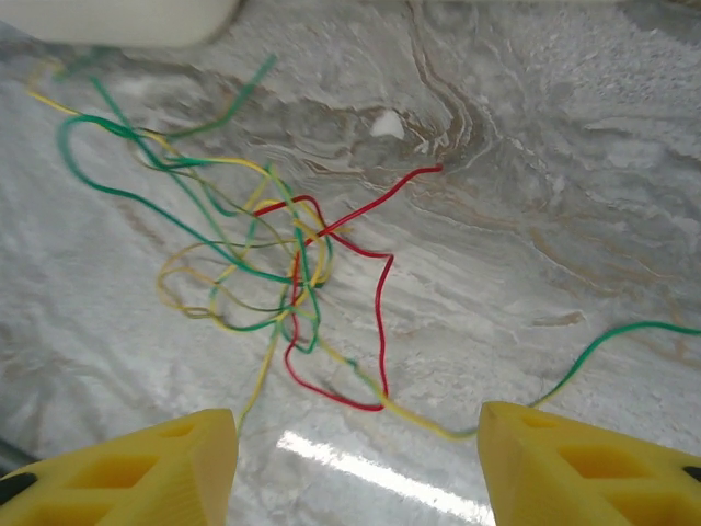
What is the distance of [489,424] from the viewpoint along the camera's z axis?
0.088 metres

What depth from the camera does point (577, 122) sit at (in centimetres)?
22.6

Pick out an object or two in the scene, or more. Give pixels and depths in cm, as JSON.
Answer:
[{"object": "table", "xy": [570, 219], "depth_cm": 22.2}]

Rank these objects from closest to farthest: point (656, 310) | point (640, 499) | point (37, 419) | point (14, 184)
1. point (640, 499)
2. point (656, 310)
3. point (37, 419)
4. point (14, 184)

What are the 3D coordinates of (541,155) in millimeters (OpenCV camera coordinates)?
(103, -59, 230)

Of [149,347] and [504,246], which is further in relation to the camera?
[149,347]

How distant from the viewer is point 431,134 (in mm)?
254

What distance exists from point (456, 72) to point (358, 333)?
16.5cm

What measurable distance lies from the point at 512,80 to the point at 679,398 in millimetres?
182

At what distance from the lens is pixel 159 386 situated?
0.303 meters

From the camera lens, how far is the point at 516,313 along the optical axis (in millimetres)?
226

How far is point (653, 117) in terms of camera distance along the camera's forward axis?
0.213 metres

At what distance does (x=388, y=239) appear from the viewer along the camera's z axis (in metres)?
0.256

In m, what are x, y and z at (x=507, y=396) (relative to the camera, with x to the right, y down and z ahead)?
(0.081, 0.069, 0.222)

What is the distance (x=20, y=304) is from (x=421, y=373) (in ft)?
1.152

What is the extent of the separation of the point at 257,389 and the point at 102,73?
0.992 ft

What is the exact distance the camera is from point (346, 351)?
0.256 meters

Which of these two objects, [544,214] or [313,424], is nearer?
[544,214]
